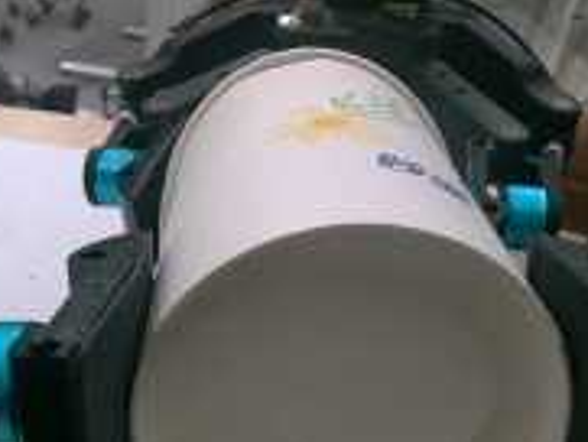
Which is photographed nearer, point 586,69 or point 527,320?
point 527,320

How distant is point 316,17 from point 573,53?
10.976ft

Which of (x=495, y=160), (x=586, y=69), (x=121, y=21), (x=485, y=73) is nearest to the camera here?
(x=495, y=160)

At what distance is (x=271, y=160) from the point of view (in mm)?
97

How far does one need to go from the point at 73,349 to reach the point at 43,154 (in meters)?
0.43

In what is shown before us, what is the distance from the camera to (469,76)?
213 mm

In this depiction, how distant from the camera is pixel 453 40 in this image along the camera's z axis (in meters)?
0.22

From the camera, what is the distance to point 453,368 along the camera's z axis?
8.1 centimetres

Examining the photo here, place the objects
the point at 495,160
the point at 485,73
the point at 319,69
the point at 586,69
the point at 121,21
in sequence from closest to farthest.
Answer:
the point at 319,69, the point at 495,160, the point at 485,73, the point at 586,69, the point at 121,21

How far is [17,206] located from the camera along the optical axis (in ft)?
1.32

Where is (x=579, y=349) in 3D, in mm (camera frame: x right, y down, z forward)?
(37, 17, 90)

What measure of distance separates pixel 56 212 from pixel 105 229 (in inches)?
1.28

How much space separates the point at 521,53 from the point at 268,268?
156 mm

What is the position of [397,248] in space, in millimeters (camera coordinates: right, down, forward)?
(11, 3, 77)

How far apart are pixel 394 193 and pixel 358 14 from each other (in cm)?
14.6

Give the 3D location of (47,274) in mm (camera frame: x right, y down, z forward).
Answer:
(-121, 27, 342)

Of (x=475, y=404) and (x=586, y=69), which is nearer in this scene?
(x=475, y=404)

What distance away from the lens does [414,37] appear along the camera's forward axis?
0.21 m

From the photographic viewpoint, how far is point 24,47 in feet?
9.85

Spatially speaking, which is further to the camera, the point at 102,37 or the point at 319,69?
the point at 102,37

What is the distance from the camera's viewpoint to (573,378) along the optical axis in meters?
0.09

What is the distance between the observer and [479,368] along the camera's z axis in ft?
0.27
